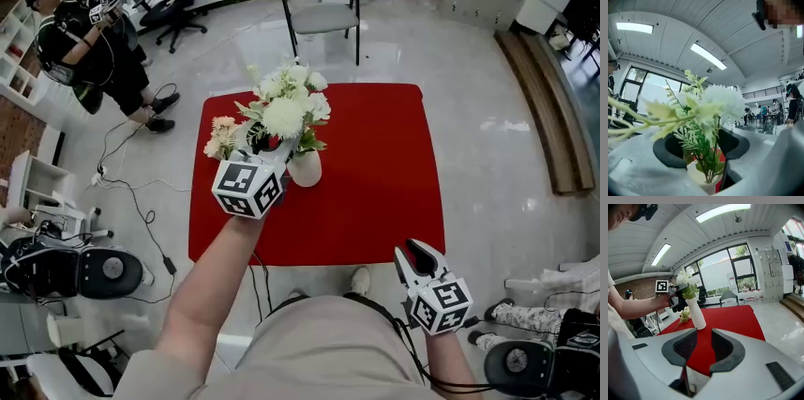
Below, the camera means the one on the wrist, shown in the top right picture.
### Quick one: depth of the spot at pixel [729, 84]? Roughly is fine.
Depth: 3.0 m.

### Which one is less deep in the scene, the spot at pixel [655, 80] or the spot at pixel [660, 59]?
The spot at pixel [660, 59], by the look of it.

### How far does the spot at pixel [675, 89] lie from the point of view of this shot? Roughly is fine.
I'd say 2.5 m.

### Along the viewing direction, how far away is the spot at pixel [687, 46]? Roughly is fine.
Roughly 1.3 m.

### Tell me whether the spot at pixel [685, 78] is closer to the camera than the spot at pixel [713, 55].
no

### What's the as-the-crow-flies distance from the spot at pixel [675, 89] to the spot at pixel [685, 78]? Roughly is fine.
Straight line: 0.7 m.

